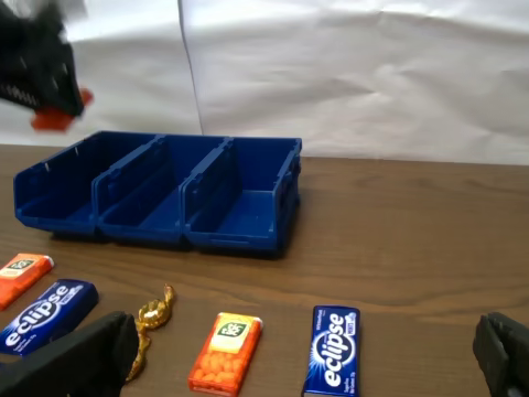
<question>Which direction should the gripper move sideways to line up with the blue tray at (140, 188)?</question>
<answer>Left</answer>
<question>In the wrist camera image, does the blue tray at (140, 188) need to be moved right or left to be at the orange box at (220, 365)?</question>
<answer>Right</answer>
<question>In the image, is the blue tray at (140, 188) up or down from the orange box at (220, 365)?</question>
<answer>Up</answer>
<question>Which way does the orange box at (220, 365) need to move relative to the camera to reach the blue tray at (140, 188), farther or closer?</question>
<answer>Farther</answer>
